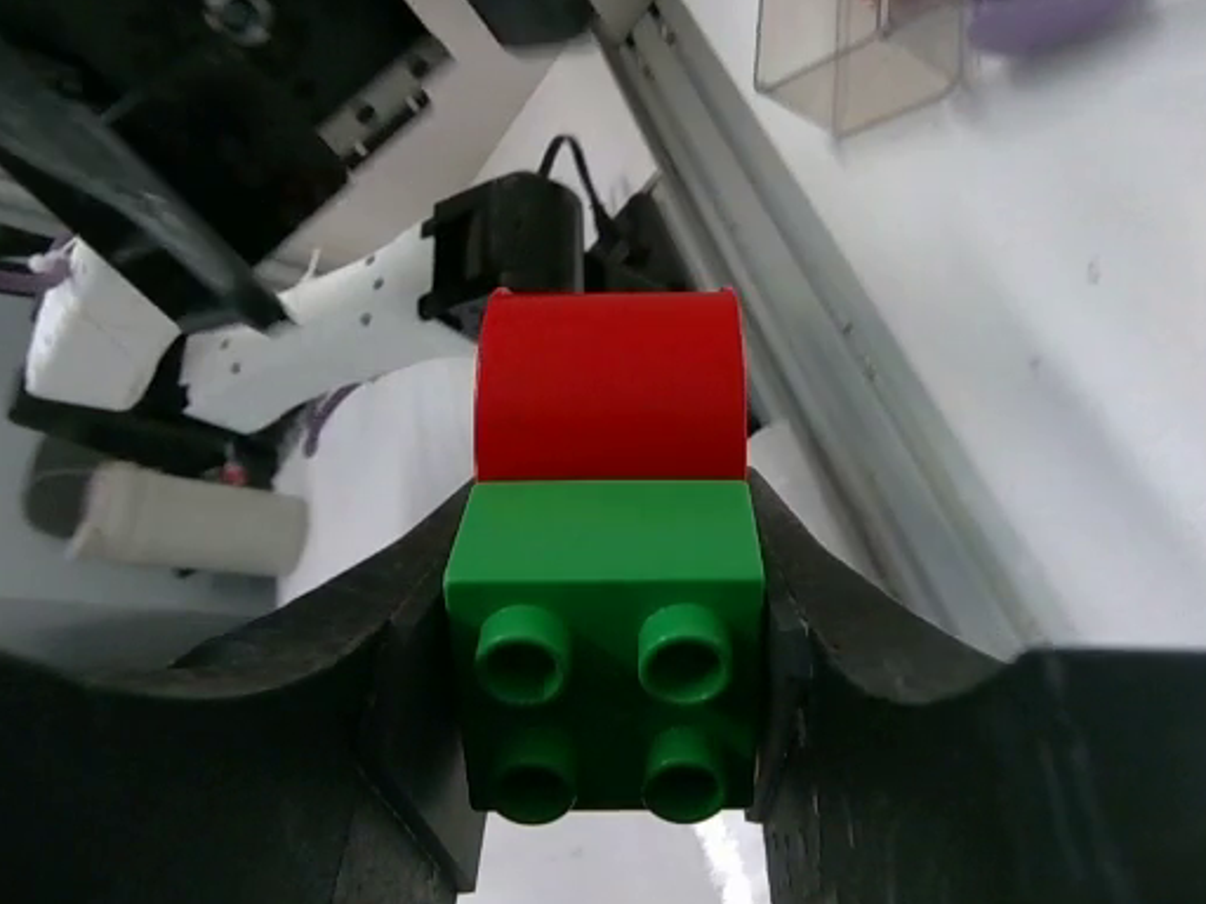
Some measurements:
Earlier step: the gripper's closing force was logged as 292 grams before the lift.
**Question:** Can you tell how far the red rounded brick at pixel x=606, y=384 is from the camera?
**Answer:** About 4.2 inches

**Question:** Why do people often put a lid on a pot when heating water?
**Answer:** A lid traps heat and steam, so the water boils faster.

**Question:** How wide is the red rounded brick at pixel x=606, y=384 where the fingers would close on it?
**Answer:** About 1.2 inches

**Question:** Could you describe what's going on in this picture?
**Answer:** Two black gripper fingers are holding toy bricks up close to the camera, a green one with studs and a red one with a curved face. Behind them is a white surface crossed by a grey metal strip, with a white and black robot arm on the left. A clear plastic container sits near the top right.

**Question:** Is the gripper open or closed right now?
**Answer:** Closed on the toy bricks

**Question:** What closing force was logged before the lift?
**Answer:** 292 grams

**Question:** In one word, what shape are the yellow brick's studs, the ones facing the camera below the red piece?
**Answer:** Round, though the brick is green.

